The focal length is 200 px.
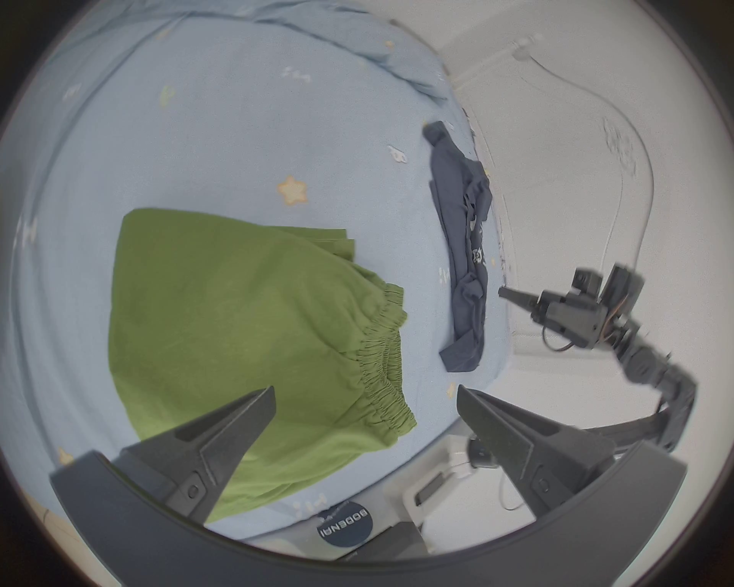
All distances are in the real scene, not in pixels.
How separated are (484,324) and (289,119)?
612 mm

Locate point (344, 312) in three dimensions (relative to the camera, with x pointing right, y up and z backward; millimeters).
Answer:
(-20, -17, -177)

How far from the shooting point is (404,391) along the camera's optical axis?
0.958ft

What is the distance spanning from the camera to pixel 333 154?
24.1 cm

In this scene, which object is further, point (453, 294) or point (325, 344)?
point (453, 294)

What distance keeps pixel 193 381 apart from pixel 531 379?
90.8 centimetres

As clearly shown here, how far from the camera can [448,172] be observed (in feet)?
1.390

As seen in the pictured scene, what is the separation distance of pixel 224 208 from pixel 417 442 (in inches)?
17.96

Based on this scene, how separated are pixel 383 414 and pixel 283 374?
10.8 centimetres

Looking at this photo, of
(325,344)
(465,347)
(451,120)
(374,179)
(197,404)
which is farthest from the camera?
(451,120)

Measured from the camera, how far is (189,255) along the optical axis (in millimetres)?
118

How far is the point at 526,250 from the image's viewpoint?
584 mm

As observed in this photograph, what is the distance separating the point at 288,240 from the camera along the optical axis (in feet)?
0.518

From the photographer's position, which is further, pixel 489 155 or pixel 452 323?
pixel 489 155

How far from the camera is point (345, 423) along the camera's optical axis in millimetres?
170

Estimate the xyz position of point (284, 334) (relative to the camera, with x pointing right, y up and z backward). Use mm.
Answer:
(-72, -36, -167)

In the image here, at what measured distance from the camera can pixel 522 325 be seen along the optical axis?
61.0cm

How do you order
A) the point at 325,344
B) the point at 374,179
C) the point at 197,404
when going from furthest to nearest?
the point at 374,179 > the point at 325,344 > the point at 197,404

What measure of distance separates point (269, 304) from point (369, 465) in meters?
0.280

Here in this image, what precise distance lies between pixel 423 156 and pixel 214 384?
0.521 meters

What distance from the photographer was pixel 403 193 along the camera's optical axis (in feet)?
1.060

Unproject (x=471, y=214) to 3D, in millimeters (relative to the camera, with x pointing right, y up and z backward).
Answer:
(282, 213, -473)
